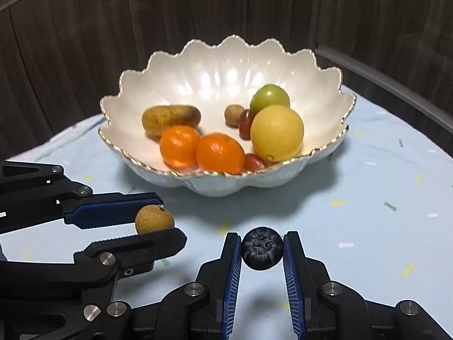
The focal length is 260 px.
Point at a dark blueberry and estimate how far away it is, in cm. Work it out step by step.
Position in the image: (262, 247)
Endpoints: (262, 226), (262, 270)
Size in the image = 270 - 226 = 44 px
Physical size ~ 2.1 cm
Depth = focal length * physical size / size in the image = 260 * 2.1 / 44 = 12.4 cm
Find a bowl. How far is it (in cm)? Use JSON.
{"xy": [216, 72], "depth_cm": 36.7}
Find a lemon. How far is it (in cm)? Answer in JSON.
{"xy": [276, 133], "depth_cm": 23.9}
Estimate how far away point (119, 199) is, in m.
0.13
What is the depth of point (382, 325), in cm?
6.2
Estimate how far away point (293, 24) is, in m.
0.74
